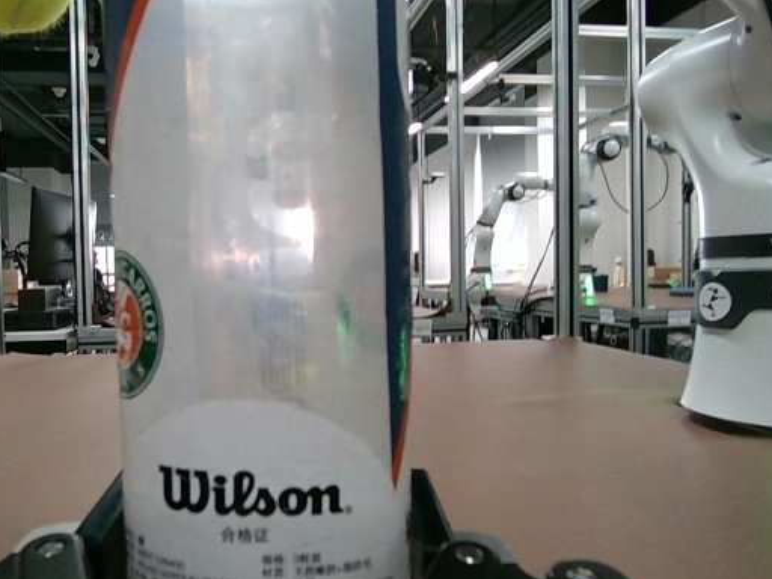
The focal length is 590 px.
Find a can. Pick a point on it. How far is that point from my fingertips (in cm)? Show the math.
Where the fingertips would meet: at (275, 514), depth ≈ 16.4 cm
Can: at (264, 226), depth ≈ 10.7 cm
Forward = object depth - fingertip depth = 10.7 - 16.4 = -5.7 cm
Right of the fingertips ≈ 0.2 cm
Down from the fingertips ≈ -7.4 cm
Straight-line distance = sqrt(forward^2 + right^2 + down^2) = sqrt((-5.7)^2 + 0.2^2 + (-7.4)^2) = 9.3 cm
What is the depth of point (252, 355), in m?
0.11
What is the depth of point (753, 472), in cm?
43.7
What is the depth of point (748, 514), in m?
0.36
